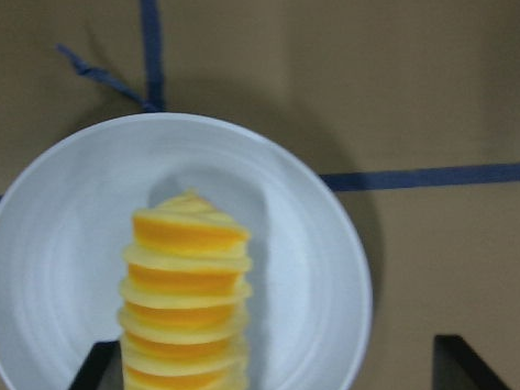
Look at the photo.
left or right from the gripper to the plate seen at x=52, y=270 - Left
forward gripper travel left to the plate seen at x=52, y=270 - 12.1 centimeters
